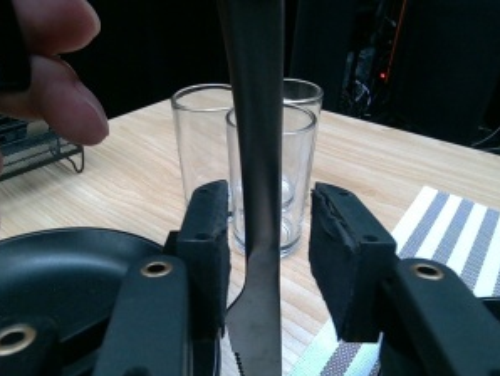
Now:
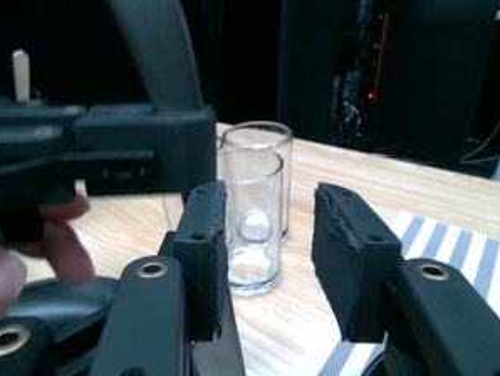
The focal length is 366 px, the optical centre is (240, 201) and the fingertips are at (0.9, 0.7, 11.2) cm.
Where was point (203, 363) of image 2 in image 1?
[236, 330]
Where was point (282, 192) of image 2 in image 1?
[310, 152]
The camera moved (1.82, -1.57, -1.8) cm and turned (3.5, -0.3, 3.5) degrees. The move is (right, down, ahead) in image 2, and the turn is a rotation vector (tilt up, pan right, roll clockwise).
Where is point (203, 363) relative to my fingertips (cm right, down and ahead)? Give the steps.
Match in image 1: (236, 330)
Lens distortion: small
Corrected for the turn = (236, 330) rotated by (-3.5, 0.3, -3.5) degrees = (247, 356)
Shift in x = 247 − 203 = 44 px
Pixels from centre = 247 − 240 = 7 px
Depth = (focal length × move right − pixels from centre × move ahead) / shift = (366 × 1.82 − 7 × (-1.8)) / 44 = (666.12 − (-12.6)) / 44 = 678.72 / 44 = 15.4 cm
Right of the camera = (x − centre x) × depth / focal length = (203 − 240) × 15.4 / 366 = -1.6 cm
Down from the camera = (y − centre y) × depth / focal length = (363 − 201) × 15.4 / 366 = 6.8 cm
From the fingertips = (right, down, depth) − fingertips = (-1.6, 6.8, 15.4) − (0.9, 0.7, 11.2) = (-2.5, 6.1, 4.2) cm
Between the fingers? no
